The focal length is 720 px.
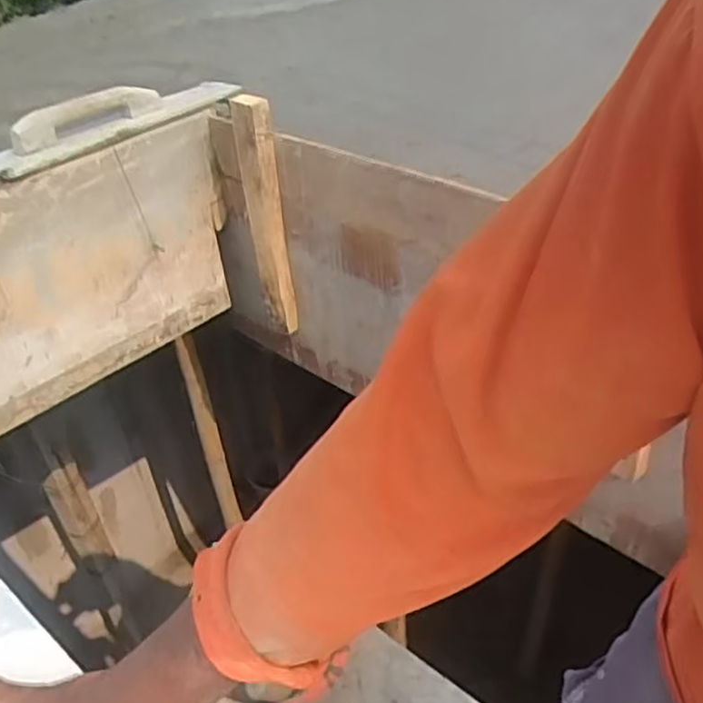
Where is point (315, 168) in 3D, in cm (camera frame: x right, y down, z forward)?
(-5.8, -29.2, 117.7)

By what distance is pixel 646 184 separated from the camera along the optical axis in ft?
0.678

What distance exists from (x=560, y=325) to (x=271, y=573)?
179 millimetres

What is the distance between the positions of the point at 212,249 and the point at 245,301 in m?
0.169

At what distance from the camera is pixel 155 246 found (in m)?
1.323

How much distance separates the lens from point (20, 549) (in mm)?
2537

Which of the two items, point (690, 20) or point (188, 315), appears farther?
point (188, 315)

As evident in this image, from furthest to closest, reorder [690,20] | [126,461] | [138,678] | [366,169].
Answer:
[126,461], [366,169], [138,678], [690,20]

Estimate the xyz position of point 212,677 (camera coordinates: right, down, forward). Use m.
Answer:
(-0.070, 0.163, 0.355)

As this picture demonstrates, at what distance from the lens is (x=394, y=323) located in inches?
48.99

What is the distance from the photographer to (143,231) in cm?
129.3

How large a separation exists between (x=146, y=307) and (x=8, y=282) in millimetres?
264

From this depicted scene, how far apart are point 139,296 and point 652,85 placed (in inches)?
48.27

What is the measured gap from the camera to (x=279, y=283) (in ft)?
4.520

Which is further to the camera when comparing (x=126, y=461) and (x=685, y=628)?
(x=126, y=461)

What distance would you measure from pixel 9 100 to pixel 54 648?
142.7 cm

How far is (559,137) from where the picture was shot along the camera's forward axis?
1.272 metres

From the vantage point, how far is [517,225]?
0.876ft

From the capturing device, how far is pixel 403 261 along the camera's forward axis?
114.7 cm

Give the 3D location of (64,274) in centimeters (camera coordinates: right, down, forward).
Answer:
(-47.9, -12.7, 121.1)

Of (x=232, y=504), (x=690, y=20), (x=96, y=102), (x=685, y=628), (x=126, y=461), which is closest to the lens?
(x=690, y=20)

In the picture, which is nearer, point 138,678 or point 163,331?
point 138,678

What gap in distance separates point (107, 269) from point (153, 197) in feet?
0.493
